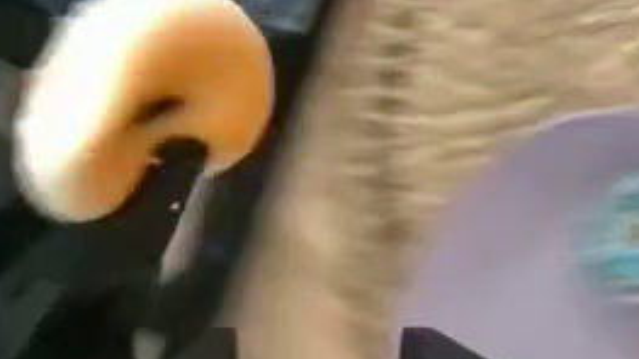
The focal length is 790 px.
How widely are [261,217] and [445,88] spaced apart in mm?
188

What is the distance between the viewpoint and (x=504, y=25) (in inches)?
15.89

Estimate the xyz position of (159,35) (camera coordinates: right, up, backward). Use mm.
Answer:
(-29, 25, -140)

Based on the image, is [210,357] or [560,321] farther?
[560,321]

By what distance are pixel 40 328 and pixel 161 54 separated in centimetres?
6.4

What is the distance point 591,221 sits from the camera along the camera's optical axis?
0.322 metres

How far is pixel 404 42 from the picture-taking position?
18.42 inches

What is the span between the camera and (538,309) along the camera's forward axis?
33.9cm

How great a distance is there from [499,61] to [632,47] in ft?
0.245

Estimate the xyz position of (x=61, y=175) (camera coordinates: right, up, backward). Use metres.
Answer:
(-0.047, 0.001, -0.140)

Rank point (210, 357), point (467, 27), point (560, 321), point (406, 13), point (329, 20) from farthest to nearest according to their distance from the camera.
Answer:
point (329, 20), point (406, 13), point (467, 27), point (560, 321), point (210, 357)

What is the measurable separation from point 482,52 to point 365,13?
11.5 cm

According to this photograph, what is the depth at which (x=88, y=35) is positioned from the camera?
138 millimetres

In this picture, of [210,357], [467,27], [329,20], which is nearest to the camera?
[210,357]

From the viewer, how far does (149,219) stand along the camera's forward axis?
0.161m

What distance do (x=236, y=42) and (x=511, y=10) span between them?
0.912 ft

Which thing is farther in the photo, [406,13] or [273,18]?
[273,18]

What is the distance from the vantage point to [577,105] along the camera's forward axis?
0.354m

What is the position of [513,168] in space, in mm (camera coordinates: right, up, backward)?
(82, 4, -346)

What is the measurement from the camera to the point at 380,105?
47.2 cm

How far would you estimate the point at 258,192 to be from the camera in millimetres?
559

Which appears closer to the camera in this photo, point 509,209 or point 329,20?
point 509,209

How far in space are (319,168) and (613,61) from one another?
0.214 metres
